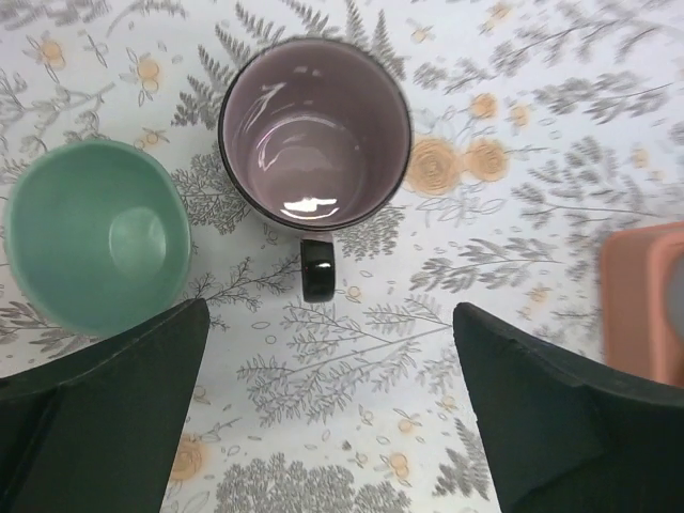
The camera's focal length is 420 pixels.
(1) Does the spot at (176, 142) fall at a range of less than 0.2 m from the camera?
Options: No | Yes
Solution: No
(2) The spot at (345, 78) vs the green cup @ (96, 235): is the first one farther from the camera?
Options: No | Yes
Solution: No
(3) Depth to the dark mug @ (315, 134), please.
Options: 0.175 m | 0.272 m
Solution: 0.272 m
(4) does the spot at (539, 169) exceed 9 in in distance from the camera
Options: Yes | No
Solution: Yes
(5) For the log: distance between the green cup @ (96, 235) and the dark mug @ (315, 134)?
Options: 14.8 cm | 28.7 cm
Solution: 14.8 cm
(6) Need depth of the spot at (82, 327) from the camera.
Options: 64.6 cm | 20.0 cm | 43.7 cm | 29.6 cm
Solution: 20.0 cm
